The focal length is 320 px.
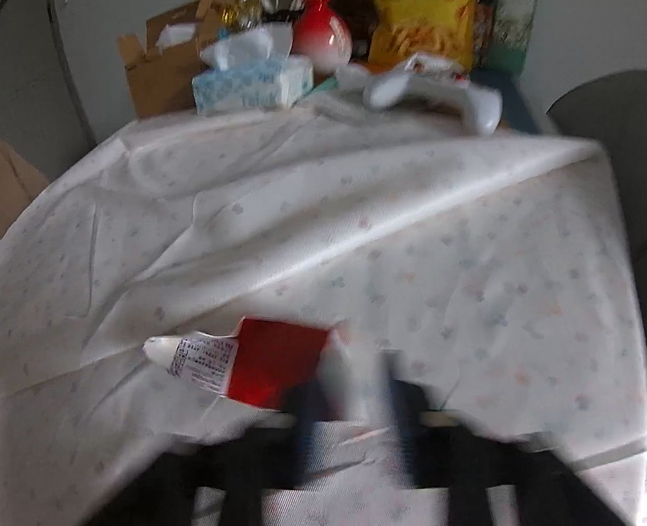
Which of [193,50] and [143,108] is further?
[143,108]

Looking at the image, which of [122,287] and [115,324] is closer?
[115,324]

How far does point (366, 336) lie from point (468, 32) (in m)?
0.567

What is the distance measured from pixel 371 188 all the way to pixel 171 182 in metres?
0.191

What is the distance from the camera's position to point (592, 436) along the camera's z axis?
94mm

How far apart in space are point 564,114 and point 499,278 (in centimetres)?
39.2

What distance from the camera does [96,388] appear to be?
0.458ft

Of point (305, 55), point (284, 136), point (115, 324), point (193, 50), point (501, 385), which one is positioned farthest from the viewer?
point (305, 55)

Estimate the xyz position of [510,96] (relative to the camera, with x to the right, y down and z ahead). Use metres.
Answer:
(0.290, -0.272, 0.391)

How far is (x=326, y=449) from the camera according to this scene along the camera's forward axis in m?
0.116

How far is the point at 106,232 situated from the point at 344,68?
0.366 m

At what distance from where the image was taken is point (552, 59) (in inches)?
18.81

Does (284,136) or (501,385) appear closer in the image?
(501,385)

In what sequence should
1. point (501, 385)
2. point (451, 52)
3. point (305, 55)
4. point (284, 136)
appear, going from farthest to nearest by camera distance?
point (451, 52), point (305, 55), point (284, 136), point (501, 385)

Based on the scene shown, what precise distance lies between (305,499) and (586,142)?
1.251ft

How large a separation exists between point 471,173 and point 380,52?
17.28 inches

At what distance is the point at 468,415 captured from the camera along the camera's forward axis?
11.7cm

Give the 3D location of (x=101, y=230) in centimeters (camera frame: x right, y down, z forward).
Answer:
(-20.2, -3.2, 23.6)

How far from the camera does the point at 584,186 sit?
21.7 cm

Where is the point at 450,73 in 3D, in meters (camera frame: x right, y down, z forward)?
(0.141, -0.223, 0.301)

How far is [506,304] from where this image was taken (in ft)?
0.497

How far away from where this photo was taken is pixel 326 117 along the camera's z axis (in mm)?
318

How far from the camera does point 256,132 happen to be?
312 mm
